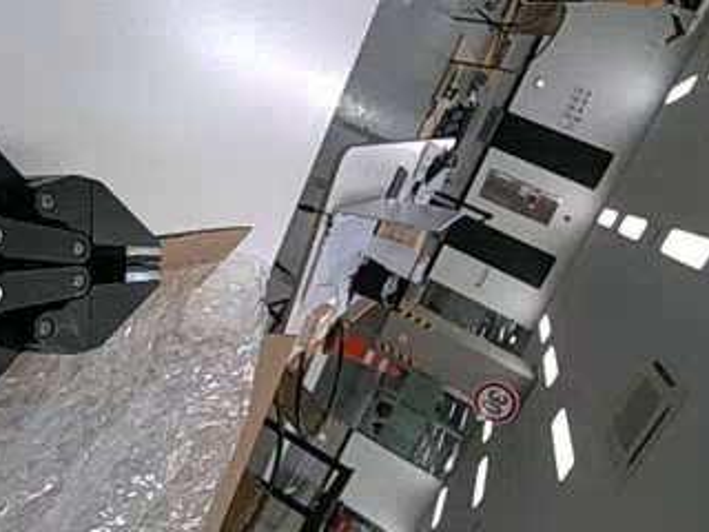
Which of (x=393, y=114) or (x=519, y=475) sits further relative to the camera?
(x=519, y=475)

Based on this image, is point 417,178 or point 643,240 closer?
point 417,178

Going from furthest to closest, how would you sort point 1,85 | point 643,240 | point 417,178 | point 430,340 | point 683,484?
point 430,340, point 643,240, point 683,484, point 417,178, point 1,85

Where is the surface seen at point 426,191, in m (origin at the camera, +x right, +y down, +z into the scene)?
(0.261, -0.270, 1.741)

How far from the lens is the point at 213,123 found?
1.248 ft

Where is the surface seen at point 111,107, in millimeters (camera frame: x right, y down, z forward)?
(-149, -97, 291)

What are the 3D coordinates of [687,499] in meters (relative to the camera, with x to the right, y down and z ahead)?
(1.959, 1.376, 2.802)

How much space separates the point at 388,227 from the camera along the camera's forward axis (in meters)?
1.484

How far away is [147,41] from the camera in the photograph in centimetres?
29.3

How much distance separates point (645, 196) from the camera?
7.007 metres

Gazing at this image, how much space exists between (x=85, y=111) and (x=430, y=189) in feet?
5.084

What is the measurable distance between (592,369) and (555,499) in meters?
1.581

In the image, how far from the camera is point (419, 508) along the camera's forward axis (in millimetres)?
11055

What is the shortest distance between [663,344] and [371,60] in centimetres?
340.2

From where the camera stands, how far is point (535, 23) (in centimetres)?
384.0

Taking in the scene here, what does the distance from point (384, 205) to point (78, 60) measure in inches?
39.17

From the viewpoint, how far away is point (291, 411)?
200.2 centimetres

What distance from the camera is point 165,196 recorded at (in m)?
0.366

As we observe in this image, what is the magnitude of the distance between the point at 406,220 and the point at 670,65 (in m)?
10.135

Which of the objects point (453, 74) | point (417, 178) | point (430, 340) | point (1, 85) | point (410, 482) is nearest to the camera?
point (1, 85)

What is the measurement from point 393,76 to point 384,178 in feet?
7.155

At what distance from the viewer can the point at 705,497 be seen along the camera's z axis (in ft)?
8.801
